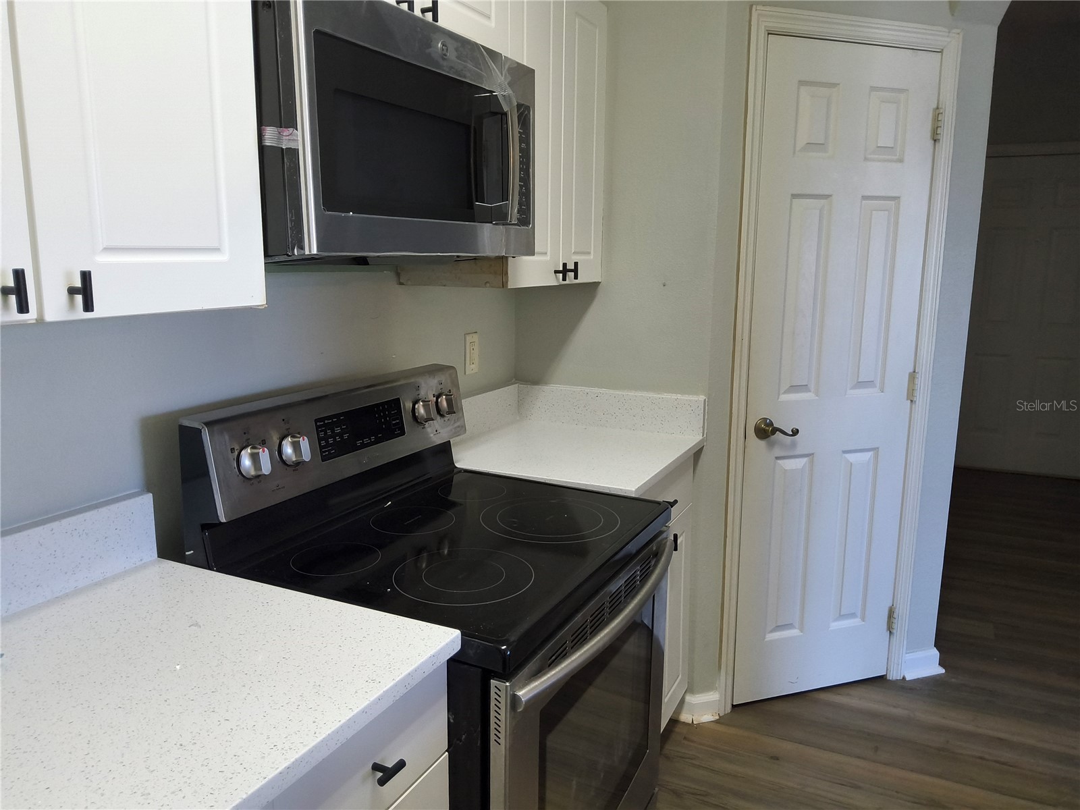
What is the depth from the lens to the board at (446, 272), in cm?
188.1
